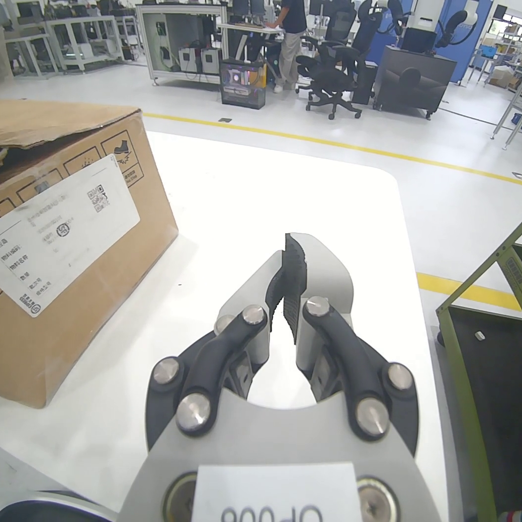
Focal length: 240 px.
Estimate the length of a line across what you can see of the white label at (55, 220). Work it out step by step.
Physical size ≈ 7.3 cm
Edges: (33, 197), (93, 261)
Size in pixels = √((93 − 33)² + (261 − 197)²) = 88 px
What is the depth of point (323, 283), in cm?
10.1
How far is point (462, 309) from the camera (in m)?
0.92
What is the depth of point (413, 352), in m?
0.26
